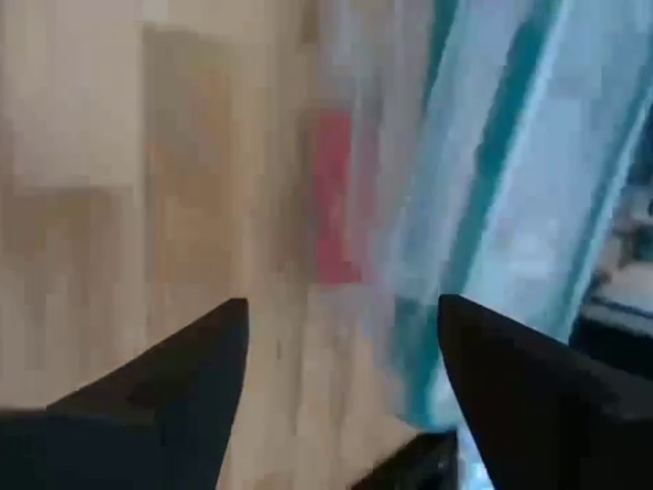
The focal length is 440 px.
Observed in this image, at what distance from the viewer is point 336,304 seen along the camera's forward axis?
0.227 metres

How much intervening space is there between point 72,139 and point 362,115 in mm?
129

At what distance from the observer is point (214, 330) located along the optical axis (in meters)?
0.082

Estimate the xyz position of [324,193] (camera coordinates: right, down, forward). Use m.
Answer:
(-0.001, -0.023, 0.202)

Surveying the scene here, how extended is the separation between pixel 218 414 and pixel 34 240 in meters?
0.079

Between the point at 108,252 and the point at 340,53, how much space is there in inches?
4.97

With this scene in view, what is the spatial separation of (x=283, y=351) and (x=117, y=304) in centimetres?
8.6

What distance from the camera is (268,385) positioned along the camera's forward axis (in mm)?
202

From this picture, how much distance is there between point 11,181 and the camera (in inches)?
4.36

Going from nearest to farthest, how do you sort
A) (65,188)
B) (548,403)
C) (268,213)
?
1. (548,403)
2. (65,188)
3. (268,213)

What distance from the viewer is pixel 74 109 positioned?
11.8 cm

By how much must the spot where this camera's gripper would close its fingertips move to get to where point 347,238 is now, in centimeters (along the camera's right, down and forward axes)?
(0.4, -2.2, 10.5)

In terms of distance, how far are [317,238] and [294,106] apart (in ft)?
0.198

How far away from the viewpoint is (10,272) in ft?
0.376

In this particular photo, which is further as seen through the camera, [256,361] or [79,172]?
[256,361]

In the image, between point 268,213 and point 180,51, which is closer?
point 180,51

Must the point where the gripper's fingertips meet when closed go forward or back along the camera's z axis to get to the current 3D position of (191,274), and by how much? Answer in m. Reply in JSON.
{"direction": "forward", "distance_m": 0.049}

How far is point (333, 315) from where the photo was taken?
0.745 feet

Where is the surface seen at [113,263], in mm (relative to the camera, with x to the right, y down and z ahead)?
(-67, 6, 136)

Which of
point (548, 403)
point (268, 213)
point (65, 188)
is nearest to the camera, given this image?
point (548, 403)

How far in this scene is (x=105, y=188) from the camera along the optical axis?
129mm

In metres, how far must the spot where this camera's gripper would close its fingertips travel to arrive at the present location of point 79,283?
0.083

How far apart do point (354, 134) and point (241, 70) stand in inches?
2.68

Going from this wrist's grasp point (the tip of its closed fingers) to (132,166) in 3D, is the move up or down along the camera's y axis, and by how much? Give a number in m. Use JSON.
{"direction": "up", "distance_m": 0.043}

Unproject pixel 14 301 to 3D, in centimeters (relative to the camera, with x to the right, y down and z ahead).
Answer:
(-8.6, 1.6, 11.7)

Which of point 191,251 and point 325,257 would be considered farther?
point 325,257

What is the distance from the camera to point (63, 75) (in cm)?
11.5
